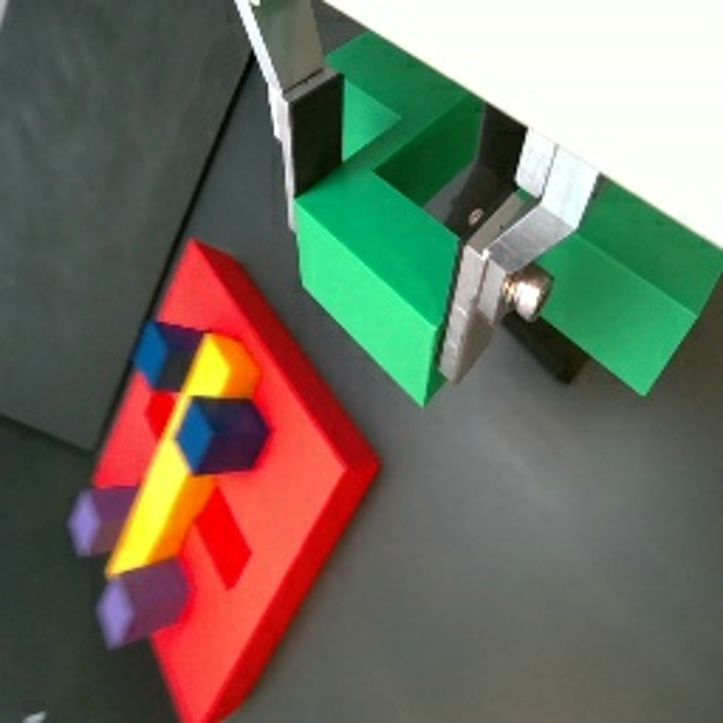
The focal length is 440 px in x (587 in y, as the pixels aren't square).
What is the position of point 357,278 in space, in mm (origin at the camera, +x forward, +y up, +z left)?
(150, 22, -1)

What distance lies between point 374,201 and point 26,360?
0.54 meters

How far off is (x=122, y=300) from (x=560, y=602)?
0.49 metres

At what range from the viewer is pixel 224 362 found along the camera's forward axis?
33.3 centimetres

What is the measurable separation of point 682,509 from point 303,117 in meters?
0.25

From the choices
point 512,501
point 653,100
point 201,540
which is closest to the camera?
point 653,100

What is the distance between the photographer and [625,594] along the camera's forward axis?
0.831ft

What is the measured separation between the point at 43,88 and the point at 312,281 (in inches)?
17.21

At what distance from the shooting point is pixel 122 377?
55.6cm

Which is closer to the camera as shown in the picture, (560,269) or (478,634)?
(560,269)

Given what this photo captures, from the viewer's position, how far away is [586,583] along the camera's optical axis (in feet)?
0.87

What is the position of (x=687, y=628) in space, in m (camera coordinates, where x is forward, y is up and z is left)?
(0.237, -0.107, -0.181)

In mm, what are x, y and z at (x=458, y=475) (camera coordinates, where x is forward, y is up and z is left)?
(312, -59, -75)

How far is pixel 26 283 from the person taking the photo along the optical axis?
19.46 inches

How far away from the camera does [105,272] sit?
0.50m

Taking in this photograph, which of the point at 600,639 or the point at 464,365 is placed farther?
the point at 600,639

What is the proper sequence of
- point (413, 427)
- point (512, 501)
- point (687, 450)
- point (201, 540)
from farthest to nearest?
1. point (201, 540)
2. point (413, 427)
3. point (512, 501)
4. point (687, 450)

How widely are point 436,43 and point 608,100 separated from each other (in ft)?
0.10

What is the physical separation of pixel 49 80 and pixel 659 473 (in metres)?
0.58

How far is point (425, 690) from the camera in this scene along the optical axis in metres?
0.31

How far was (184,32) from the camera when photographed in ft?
1.44

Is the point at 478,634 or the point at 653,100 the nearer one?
the point at 653,100

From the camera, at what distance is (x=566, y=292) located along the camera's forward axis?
0.16m
